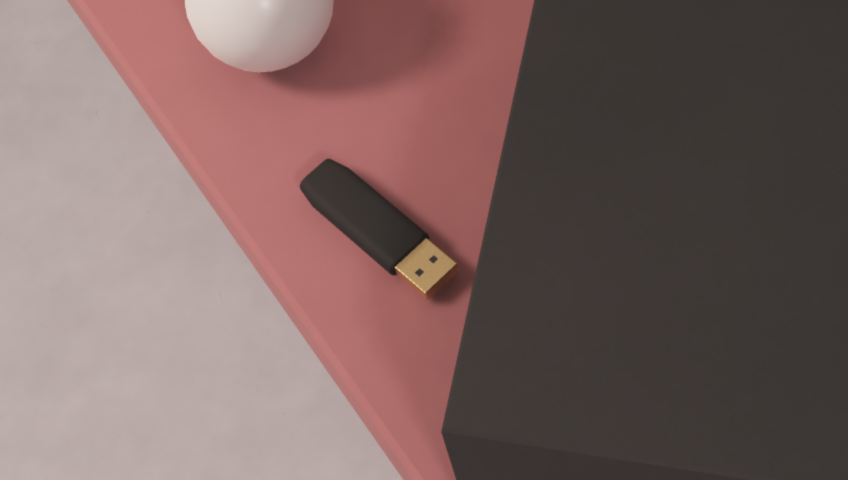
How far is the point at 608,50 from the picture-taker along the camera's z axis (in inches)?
12.93

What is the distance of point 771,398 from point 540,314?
0.05m

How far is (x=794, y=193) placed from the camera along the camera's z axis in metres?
0.30

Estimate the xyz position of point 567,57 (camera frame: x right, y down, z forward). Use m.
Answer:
(0.034, -0.043, 0.329)

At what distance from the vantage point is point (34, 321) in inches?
44.25

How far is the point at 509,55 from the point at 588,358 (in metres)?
0.14

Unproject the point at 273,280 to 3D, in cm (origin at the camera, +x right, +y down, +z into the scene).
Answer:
(-4.1, 1.1, 38.0)

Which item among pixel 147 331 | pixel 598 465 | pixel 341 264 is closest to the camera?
pixel 598 465

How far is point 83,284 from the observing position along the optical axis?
1.14 m

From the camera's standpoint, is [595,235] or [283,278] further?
[283,278]

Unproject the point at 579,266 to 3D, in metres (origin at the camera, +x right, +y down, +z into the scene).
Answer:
(0.034, 0.006, 0.302)

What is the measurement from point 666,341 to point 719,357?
0.45 inches

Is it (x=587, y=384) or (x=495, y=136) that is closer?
(x=587, y=384)

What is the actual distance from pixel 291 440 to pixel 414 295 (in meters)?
0.70

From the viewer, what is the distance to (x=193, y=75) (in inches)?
16.37

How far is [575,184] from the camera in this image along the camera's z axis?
1.023 feet

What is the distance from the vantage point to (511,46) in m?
0.41

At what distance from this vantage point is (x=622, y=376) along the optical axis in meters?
0.29

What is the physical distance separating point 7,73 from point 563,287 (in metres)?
1.05

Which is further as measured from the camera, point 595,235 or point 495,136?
point 495,136

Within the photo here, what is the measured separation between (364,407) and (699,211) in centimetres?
10.6

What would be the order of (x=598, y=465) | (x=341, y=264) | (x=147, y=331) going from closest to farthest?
(x=598, y=465) < (x=341, y=264) < (x=147, y=331)

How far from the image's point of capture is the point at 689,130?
315mm
